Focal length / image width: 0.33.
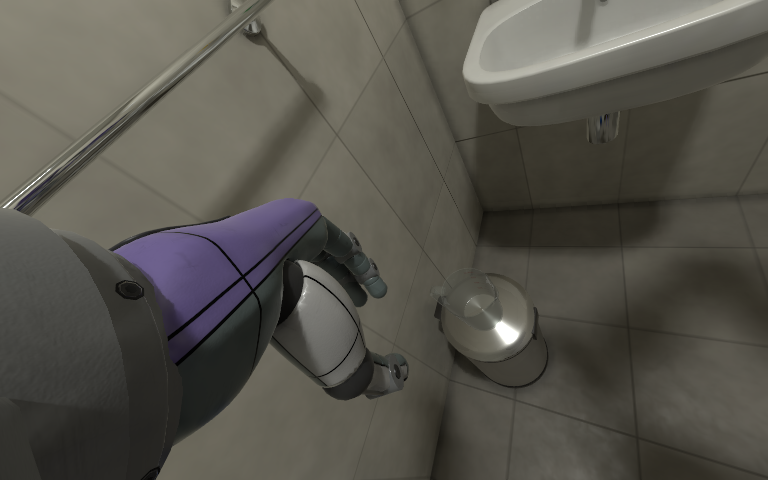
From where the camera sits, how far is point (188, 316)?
0.175ft

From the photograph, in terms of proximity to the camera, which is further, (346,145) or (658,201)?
(658,201)

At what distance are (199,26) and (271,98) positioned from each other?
117 millimetres

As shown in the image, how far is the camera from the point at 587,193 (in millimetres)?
1102

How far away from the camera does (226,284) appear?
6.3 centimetres

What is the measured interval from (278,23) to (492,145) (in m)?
0.84

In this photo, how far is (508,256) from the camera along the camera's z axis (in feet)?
3.94

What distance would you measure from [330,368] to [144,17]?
1.505 ft

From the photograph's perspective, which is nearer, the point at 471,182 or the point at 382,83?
the point at 382,83

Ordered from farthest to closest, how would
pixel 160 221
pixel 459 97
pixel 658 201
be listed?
1. pixel 658 201
2. pixel 459 97
3. pixel 160 221

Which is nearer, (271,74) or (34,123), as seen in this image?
(34,123)

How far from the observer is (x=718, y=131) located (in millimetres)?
782

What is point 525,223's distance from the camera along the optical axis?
4.097ft

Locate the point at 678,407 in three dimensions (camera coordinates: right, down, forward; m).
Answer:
(0.776, 0.441, 0.726)

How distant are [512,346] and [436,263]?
0.36m

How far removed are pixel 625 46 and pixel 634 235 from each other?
0.88m

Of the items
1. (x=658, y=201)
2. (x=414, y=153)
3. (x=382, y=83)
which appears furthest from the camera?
(x=658, y=201)

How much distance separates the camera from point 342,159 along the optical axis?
58.3cm

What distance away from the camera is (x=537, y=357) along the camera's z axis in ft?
2.60

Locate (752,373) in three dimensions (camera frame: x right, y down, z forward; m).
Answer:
(0.933, 0.338, 0.697)

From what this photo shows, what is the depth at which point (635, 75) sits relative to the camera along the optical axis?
16.86 inches

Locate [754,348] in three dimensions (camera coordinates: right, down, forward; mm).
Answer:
(966, 283, 718)

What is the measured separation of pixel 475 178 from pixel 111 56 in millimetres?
1168
